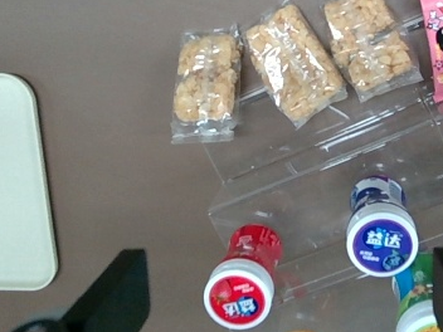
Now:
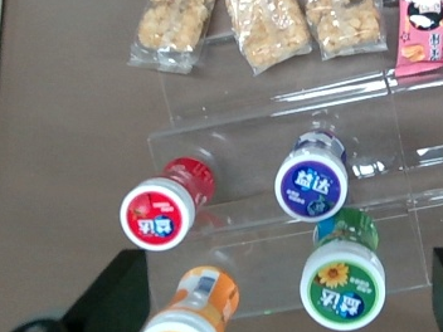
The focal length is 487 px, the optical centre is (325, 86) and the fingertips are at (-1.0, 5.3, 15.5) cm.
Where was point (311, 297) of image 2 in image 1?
out of view
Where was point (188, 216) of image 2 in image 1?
[268, 292]
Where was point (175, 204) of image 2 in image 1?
[254, 283]
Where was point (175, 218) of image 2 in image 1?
[257, 296]
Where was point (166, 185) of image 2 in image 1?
[241, 266]
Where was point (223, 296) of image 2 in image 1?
out of view
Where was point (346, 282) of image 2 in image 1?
out of view
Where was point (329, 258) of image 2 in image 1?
[420, 322]
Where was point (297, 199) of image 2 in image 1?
[371, 257]
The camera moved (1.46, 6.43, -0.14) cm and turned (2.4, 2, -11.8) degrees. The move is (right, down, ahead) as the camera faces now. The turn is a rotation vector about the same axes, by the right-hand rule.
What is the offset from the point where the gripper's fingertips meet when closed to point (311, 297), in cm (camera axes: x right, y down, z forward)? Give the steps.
In image 1: out of view, so can't triangulate
Depth ≈ 30.8 cm
Right of the camera ≈ -0.9 cm
Down from the camera ≈ 13.5 cm
From the fingertips = (right, down, depth) - fingertips = (-0.9, 13.5, 30.8) - (-1.0, 5.3, 15.5) = (0.1, 8.2, 15.3) cm
Between the fingers? no
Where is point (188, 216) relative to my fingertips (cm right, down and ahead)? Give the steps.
In image 1: (268, 292)
Lens distortion: small
With the camera's turn undone = (268, 292) rotated by (-2.4, -2, 11.8) degrees = (205, 299)
Disparity in y = 299 - 216 = 83 px
Pixels from centre = 299 - 86 = 213 px
Depth = (focal length × move down - pixels from centre × move ahead) / disparity = (487 × 6.43 - 213 × (-0.14)) / 83 = (3131.41 - (-29.82)) / 83 = 3161.23 / 83 = 38.1 cm
Right of the camera ≈ -10.8 cm
Down from the camera ≈ 10.3 cm
From the fingertips = (right, down, depth) - fingertips = (-10.8, 10.3, 38.1) - (-1.0, 5.3, 15.5) = (-9.8, 5.0, 22.6) cm
Between the fingers? no
